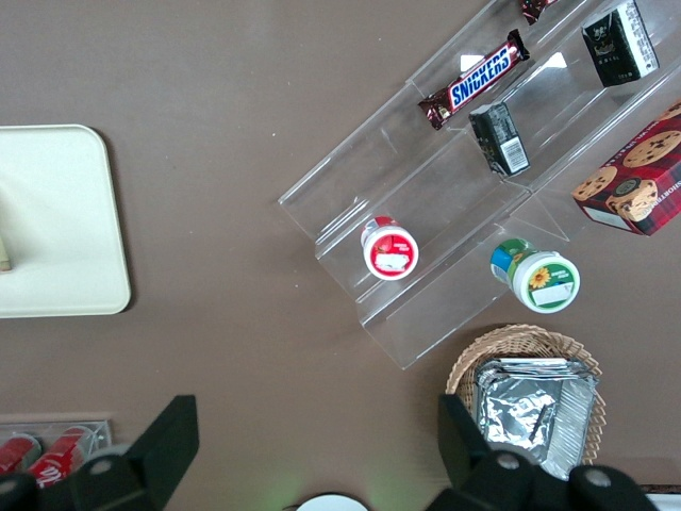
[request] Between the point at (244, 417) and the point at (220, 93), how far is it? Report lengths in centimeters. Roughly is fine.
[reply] 47 centimeters
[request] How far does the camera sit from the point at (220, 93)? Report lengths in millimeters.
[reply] 532 millimeters
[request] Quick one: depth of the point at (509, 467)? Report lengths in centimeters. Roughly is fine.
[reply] 10 centimeters
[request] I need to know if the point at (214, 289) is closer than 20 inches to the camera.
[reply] No
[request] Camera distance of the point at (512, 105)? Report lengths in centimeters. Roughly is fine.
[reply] 55 centimeters
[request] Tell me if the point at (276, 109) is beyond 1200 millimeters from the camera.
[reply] No
